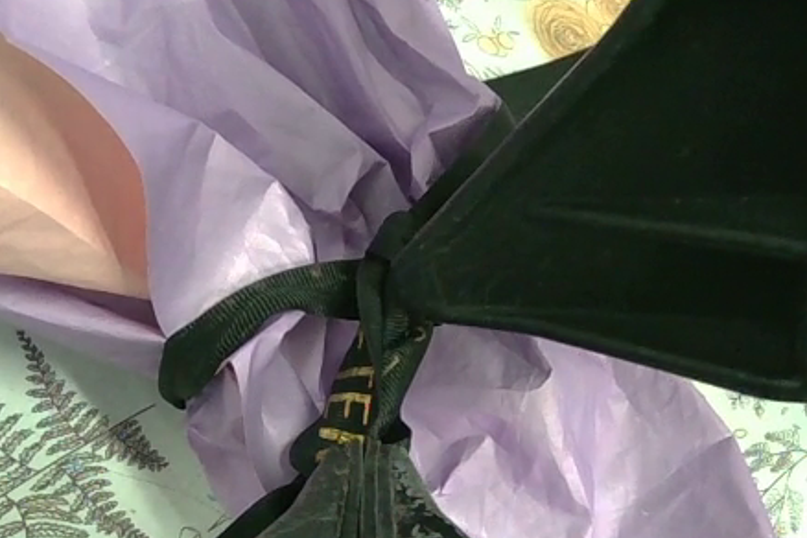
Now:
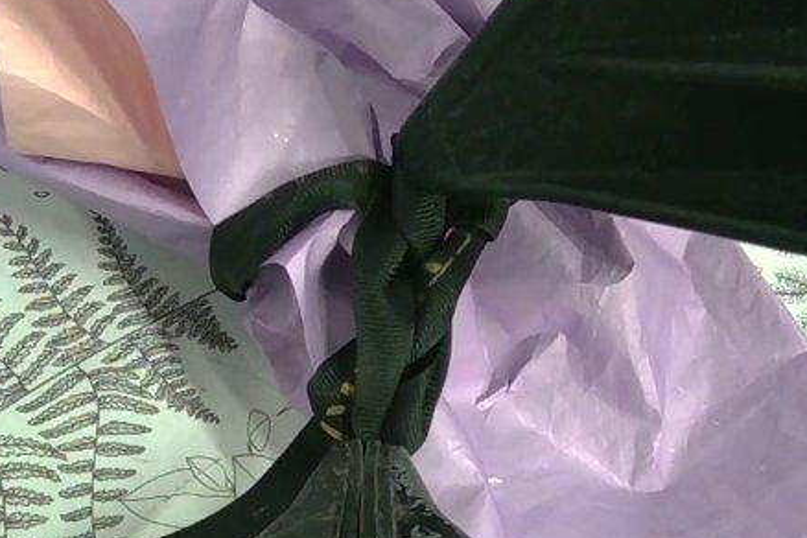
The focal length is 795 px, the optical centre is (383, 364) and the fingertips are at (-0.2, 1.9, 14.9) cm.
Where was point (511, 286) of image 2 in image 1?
[436, 394]
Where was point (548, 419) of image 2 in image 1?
[481, 519]
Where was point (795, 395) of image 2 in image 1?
[717, 481]
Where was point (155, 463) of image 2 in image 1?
out of view
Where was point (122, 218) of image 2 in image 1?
[58, 339]
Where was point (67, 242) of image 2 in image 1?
out of view
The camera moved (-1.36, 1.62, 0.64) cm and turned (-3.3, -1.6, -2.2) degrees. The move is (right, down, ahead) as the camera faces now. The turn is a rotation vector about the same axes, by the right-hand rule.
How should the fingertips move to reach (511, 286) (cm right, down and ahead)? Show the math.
Match in image 1: (436, 394)
Lens distortion: small
Corrected for the turn = (436, 394) rotated by (3.3, 1.6, 2.2) degrees = (458, 351)
Shift in y = 351 - 286 = 65 px
Pixels from centre = 351 - 364 = -13 px
Depth = (focal length × move down - pixels from centre × move ahead) / shift = (795 × 1.62 - (-13) × 0.64) / 65 = (1287.9 - (-8.32)) / 65 = 1296.22 / 65 = 19.9 cm
Right of the camera = (x - centre x) × depth / focal length = (511 - 383) × 19.9 / 795 = 3.2 cm
Down from the camera = (y - centre y) × depth / focal length = (286 - 364) × 19.9 / 795 = -2.0 cm
Offset = (right, down, depth) - fingertips = (3.2, -2.0, 19.9) - (-0.2, 1.9, 14.9) = (3.4, -3.9, 5.0) cm
Between the fingers? no
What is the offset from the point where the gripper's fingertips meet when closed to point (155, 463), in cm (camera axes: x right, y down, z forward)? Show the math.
Match in image 1: out of view, so can't triangulate
Estimated depth ≈ 18.1 cm
Right of the camera = (x - centre x) × depth / focal length = (155 - 383) × 18.1 / 795 = -5.2 cm
Down from the camera = (y - centre y) × depth / focal length = (463 - 364) × 18.1 / 795 = 2.3 cm
Offset = (right, down, depth) - fingertips = (-5.2, 2.3, 18.1) - (-0.2, 1.9, 14.9) = (-5.0, 0.4, 3.2) cm
Between the fingers? no
